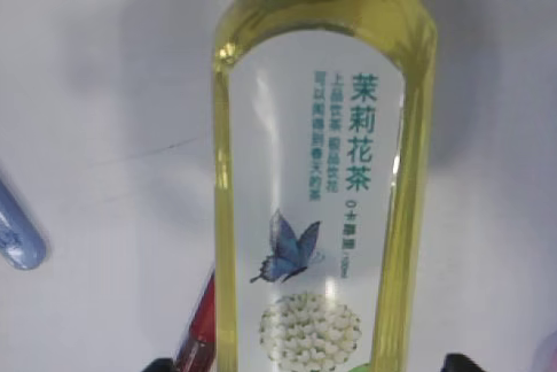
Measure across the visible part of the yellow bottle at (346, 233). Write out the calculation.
Real size ≈ 5.6 cm
Edges: (217, 224), (417, 239)
Size in pixels = √((417 − 217)² + (239 − 224)²) = 201 px
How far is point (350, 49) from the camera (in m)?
0.131
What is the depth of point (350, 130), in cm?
13.7
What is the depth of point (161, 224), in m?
0.216
